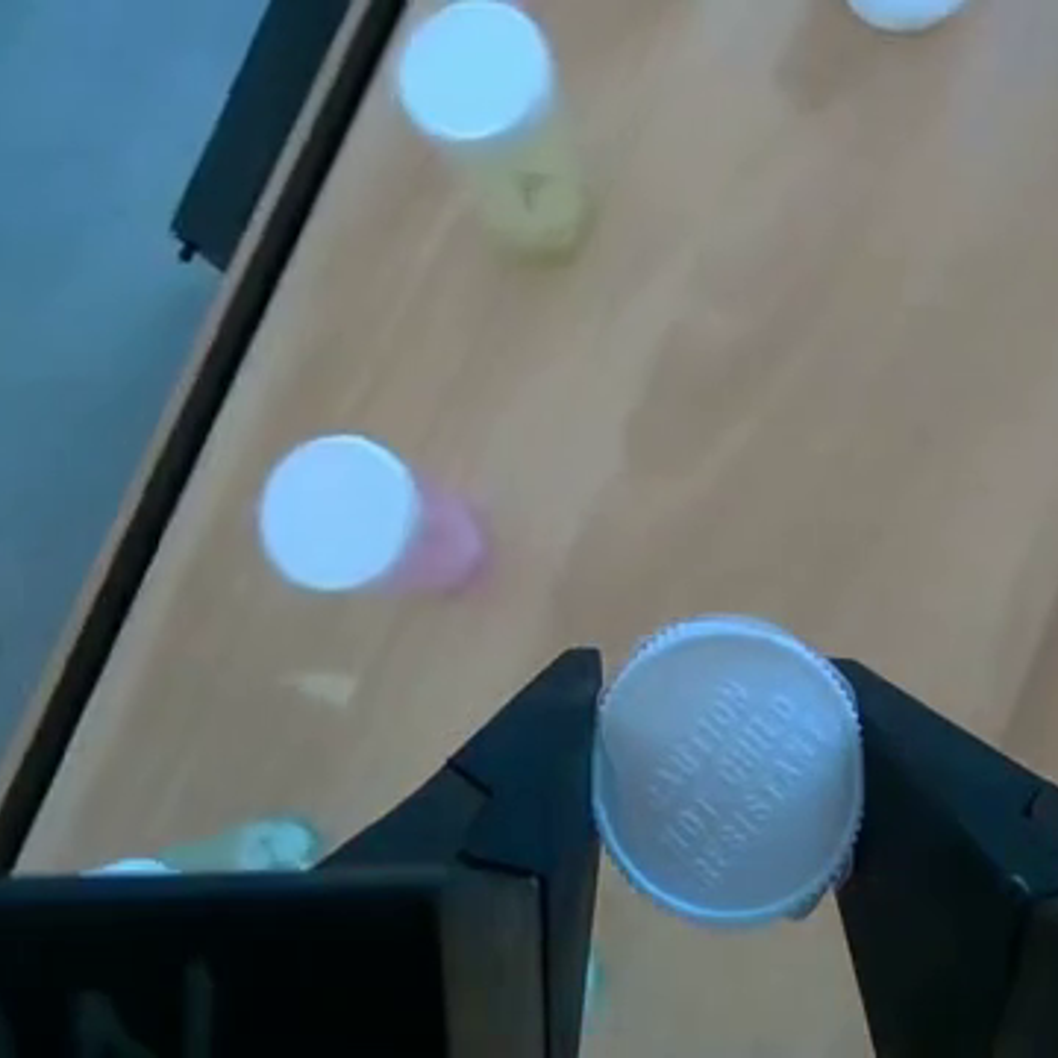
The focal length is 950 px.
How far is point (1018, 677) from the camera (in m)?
0.208
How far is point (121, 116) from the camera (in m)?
1.211
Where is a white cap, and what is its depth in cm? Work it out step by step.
Location: (730, 747)
Edge pixels: (728, 615), (728, 924)
Span in the image = 924 - 615 = 309 px
Physical span ≈ 2.8 cm
Distance from the camera = focal length · physical span / span in the image = 950 · 2.8 / 309 = 8.6 cm
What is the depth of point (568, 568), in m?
0.217
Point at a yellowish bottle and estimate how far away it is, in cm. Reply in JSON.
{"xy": [474, 57], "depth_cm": 16.5}
